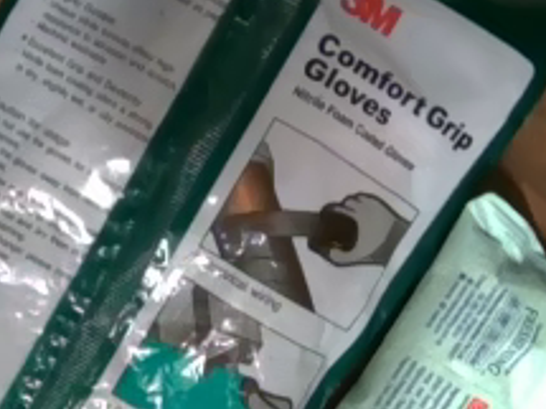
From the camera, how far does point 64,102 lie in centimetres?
21.4

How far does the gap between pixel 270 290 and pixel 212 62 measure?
0.061 metres

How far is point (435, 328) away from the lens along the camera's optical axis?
0.225 meters

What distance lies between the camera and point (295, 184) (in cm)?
21.9

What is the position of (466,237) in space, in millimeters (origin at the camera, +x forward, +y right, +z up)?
(230, 49, -9)

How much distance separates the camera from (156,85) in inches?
8.46

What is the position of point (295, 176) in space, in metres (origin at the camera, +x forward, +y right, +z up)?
(0.219, 0.005, 0.007)

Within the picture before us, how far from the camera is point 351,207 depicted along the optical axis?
0.735 feet

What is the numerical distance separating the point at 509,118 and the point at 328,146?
0.166 feet

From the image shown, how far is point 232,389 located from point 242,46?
90 mm

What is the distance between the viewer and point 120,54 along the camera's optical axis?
8.45 inches

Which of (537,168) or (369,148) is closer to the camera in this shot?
(369,148)

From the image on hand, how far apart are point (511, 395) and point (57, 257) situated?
12.4 centimetres

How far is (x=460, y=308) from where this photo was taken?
0.739 ft

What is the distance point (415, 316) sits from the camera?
0.228 meters

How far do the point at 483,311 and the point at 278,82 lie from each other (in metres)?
0.079

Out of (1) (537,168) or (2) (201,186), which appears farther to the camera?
(1) (537,168)

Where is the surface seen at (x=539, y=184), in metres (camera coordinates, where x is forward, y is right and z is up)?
(0.248, 0.072, 0.005)

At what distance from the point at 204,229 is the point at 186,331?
0.028m

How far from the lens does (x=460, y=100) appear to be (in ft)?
0.756
